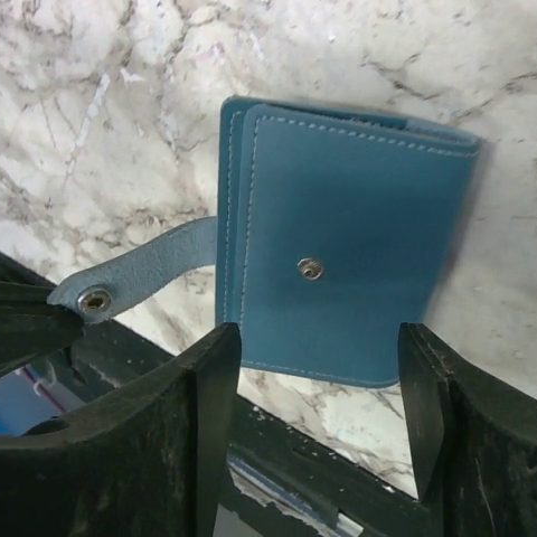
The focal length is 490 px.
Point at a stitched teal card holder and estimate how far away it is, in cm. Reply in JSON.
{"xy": [344, 179], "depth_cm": 14.7}
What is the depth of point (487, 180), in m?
0.158
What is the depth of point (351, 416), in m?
0.243
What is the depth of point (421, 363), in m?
0.117
